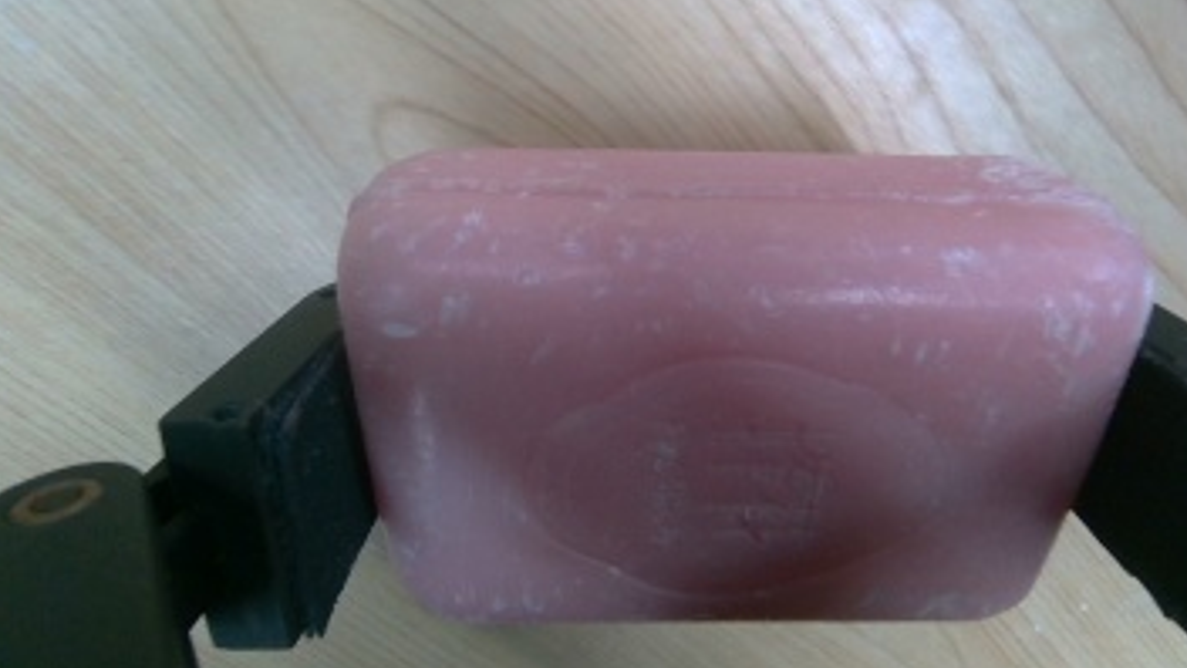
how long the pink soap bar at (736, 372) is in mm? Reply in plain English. Probably 70 mm.
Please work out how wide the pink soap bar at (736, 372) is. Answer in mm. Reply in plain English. Something like 49 mm.
